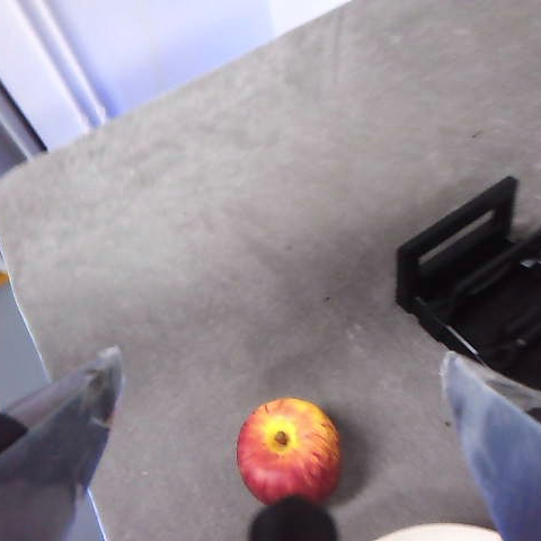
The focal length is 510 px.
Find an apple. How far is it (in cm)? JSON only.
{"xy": [287, 448], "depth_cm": 32.8}
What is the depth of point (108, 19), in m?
1.131
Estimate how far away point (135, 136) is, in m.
0.654
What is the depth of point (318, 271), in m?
0.484
